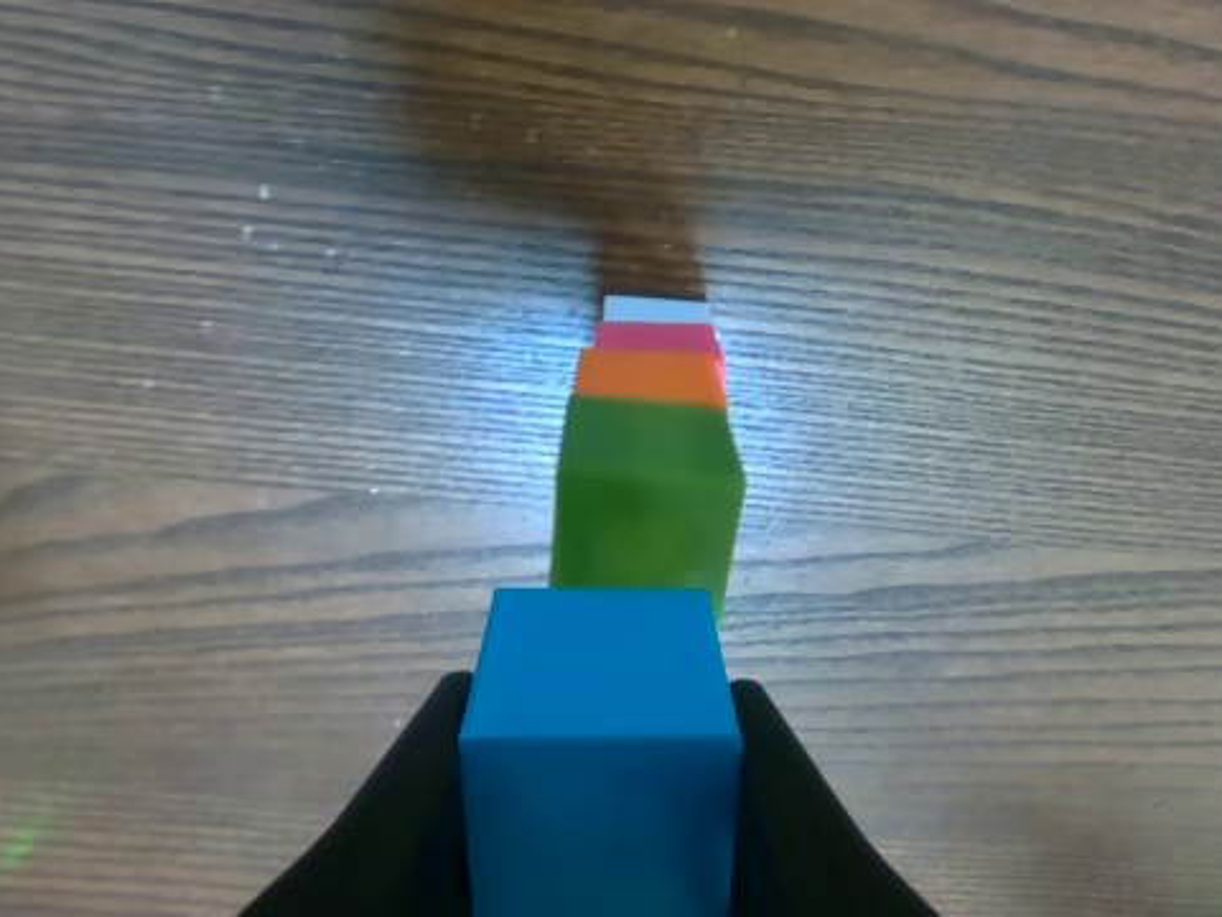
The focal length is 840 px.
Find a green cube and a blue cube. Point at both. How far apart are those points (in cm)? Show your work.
Green cube: pixel (650, 472), depth ≈ 11.8 cm
Blue cube: pixel (599, 727), depth ≈ 7.5 cm
Difference in the image plane ≈ 2.4 cm
Depth difference = 11.8 − 7.5 = 4.3 cm
Distance = √(difference in the image plane² + depth difference²) = √(2.4² + 4.3²) = 4.9 cm
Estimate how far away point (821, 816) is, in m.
0.066
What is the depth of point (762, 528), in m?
0.237
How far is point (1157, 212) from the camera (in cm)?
19.9
